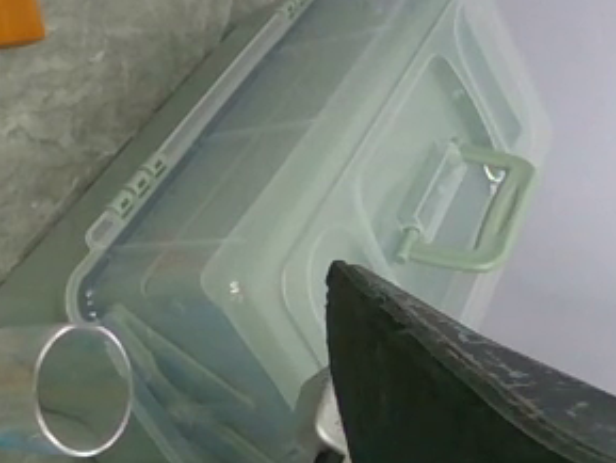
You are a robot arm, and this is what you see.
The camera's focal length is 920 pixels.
[request] Give me the range from the camera to the spot at (111, 156). [meters] A rough figure will do. Number only.
[reply] 0.68
[request] Is the spot at (222, 425) nearer than 0.7 meters to the camera or not?
[reply] yes
[request] how much further back is the spot at (489, 329) compared to the spot at (7, 361)
[meters] A rough figure will do. Number only.
[reply] 0.58
[request] Which is nearer in depth, the spot at (448, 54) or the spot at (510, 451)?
[reply] spot at (510, 451)
[request] Find the depth of the spot at (99, 148). [meters] A rough figure will do. Number only.
[reply] 0.67
